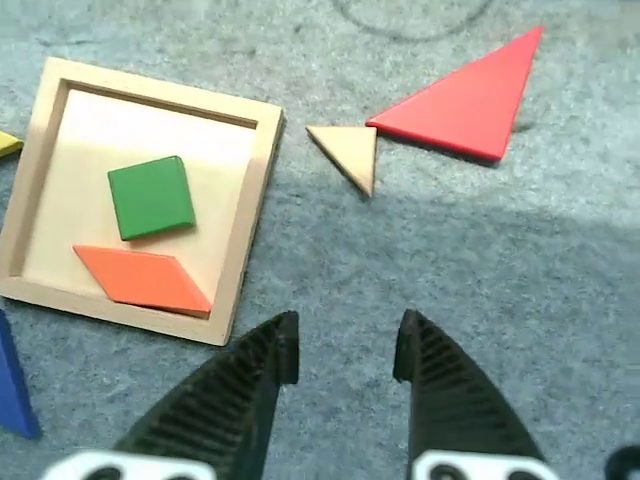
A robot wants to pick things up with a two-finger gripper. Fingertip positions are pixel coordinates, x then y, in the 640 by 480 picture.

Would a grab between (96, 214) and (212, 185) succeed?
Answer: Yes

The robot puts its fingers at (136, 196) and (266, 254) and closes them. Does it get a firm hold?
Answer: No

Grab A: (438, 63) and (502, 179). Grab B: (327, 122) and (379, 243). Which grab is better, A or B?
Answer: A

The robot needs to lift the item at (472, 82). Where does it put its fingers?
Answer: [[411, 57], [472, 197]]

